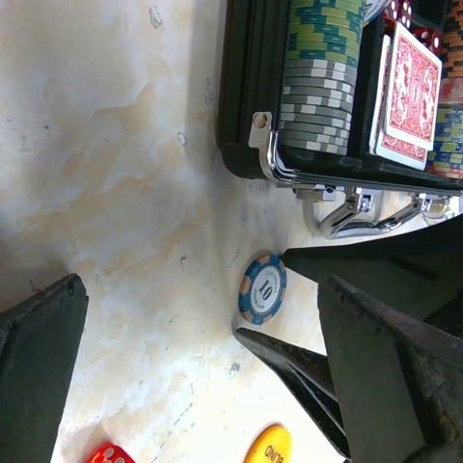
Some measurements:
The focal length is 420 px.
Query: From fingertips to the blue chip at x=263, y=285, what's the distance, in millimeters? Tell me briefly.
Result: 90 millimetres, roughly.
